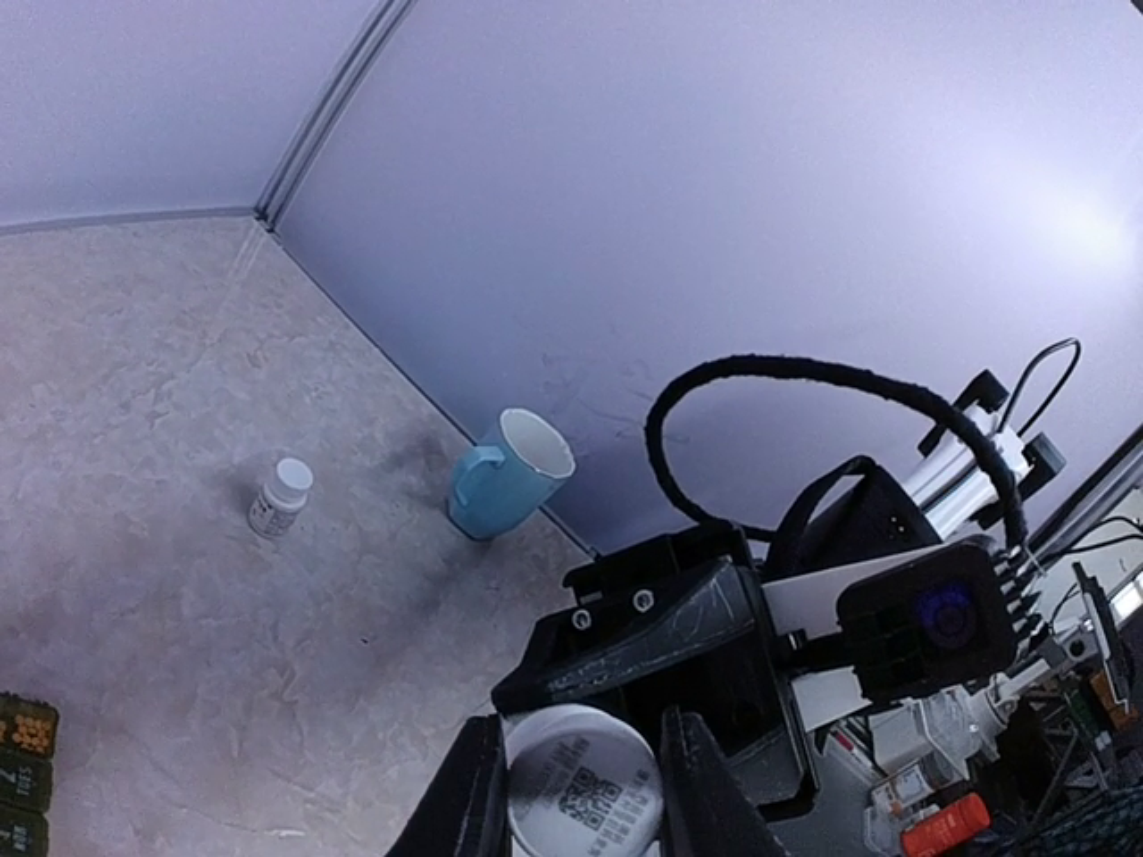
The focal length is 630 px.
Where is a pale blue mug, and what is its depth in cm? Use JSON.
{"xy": [509, 474], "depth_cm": 53.0}
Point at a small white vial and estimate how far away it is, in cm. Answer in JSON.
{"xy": [283, 495], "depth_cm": 40.9}
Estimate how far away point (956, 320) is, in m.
0.58
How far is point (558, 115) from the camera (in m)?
0.65
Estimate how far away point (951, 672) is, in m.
0.13
